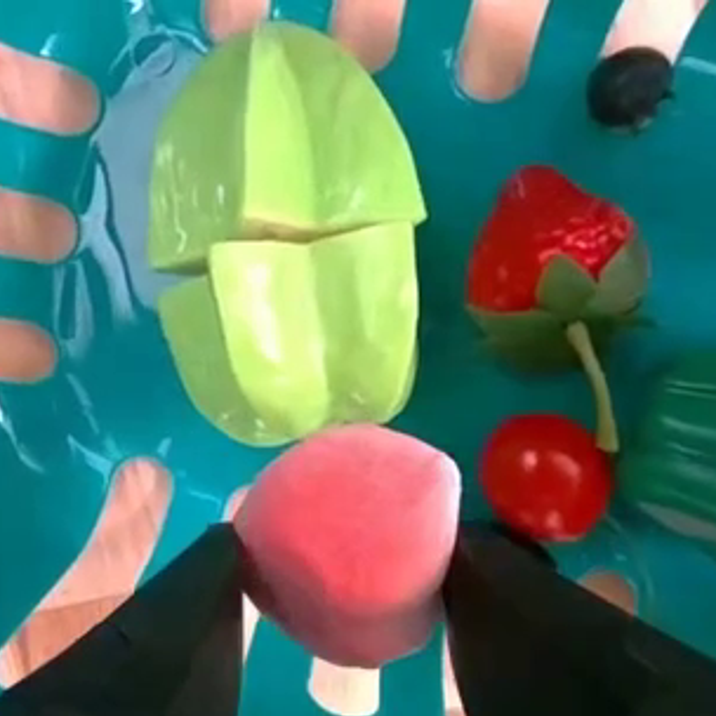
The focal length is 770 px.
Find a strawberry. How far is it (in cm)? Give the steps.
Location: (557, 283)
Edge pixels: (467, 286), (634, 319)
Size in the image = sqrt((634 - 467)**2 + (319 - 286)**2) = 170 px
Real size ~ 2.8 cm
Depth = focal length * real size / size in the image = 770 * 2.8 / 170 = 12.7 cm
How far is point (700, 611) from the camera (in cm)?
15.6
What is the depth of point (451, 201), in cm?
15.3
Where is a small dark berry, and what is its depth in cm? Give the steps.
Location: (630, 83)
Edge pixels: (602, 61), (656, 114)
Size in the image = sqrt((656 - 602)**2 + (114 - 61)**2) = 76 px
Real size ~ 1.4 cm
Depth = focal length * real size / size in the image = 770 * 1.4 / 76 = 14.2 cm
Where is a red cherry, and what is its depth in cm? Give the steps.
Location: (545, 469)
Edge pixels: (481, 478), (611, 478)
Size in the image = 611 - 481 = 130 px
Real size ~ 2.4 cm
Depth = focal length * real size / size in the image = 770 * 2.4 / 130 = 14.2 cm
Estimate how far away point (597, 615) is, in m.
0.077
